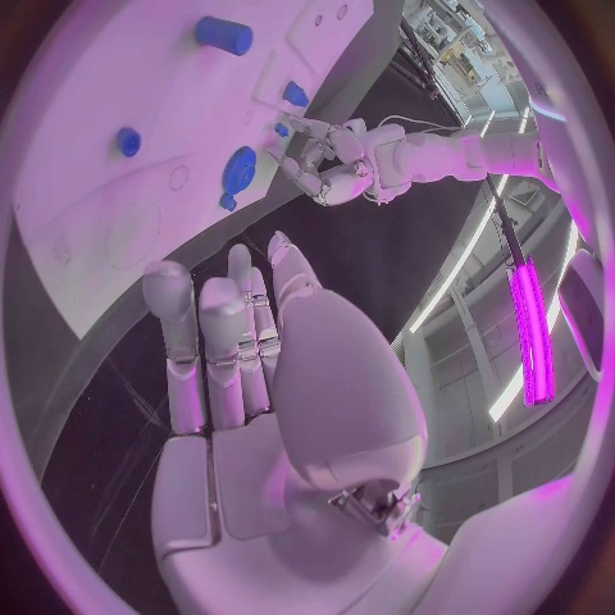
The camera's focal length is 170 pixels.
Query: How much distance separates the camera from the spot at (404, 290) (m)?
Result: 1.077 meters.
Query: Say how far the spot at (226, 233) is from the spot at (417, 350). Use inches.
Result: 96.2 inches.
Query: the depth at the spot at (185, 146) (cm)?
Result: 10.7 centimeters.
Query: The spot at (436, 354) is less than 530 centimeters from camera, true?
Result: Yes.
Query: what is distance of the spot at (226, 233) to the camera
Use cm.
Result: 32.3 centimeters.
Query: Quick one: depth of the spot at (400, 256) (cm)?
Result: 97.1 centimeters.
